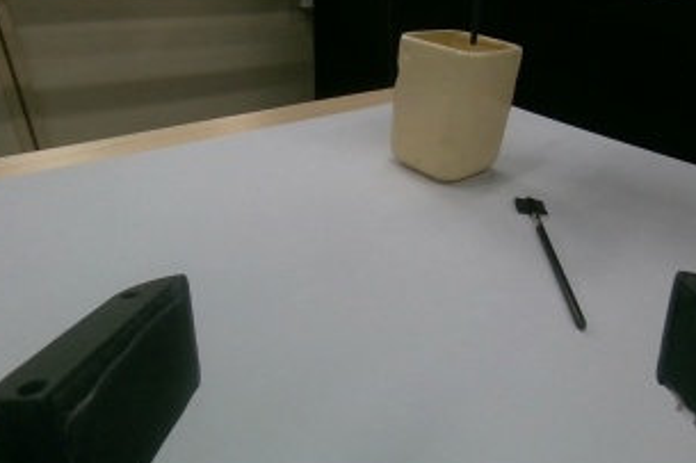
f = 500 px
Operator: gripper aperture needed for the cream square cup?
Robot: 9.9 centimetres.
